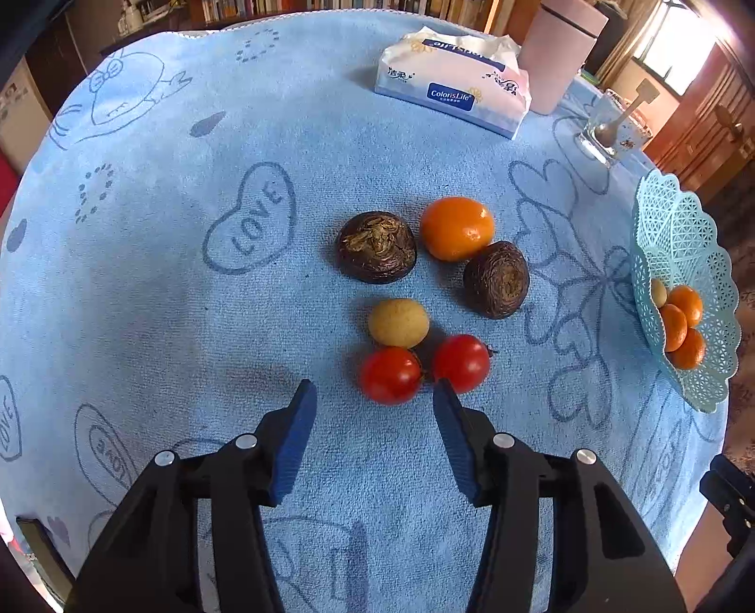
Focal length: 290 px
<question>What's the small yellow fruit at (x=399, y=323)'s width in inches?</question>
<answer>1.1 in.</answer>
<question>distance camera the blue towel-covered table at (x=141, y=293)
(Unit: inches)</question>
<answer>5.4 in.</answer>
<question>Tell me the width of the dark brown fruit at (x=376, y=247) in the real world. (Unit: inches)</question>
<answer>1.6 in.</answer>
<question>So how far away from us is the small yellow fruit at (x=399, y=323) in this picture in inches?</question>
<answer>5.1 in.</answer>
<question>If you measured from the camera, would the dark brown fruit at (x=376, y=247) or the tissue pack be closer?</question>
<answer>The dark brown fruit.</answer>
